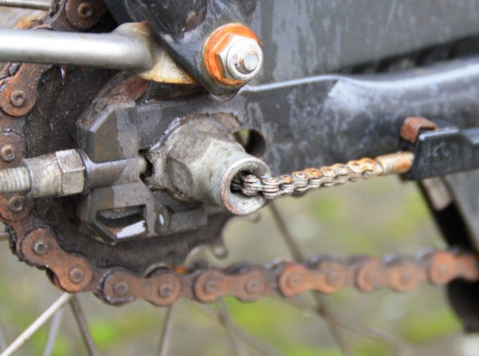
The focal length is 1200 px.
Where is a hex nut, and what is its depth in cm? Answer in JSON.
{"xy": [236, 57], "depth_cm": 30.7}
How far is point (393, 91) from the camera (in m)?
0.366
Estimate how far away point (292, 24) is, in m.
0.344
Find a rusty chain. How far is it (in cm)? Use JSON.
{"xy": [321, 176], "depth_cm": 33.1}
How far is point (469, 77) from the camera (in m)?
0.376
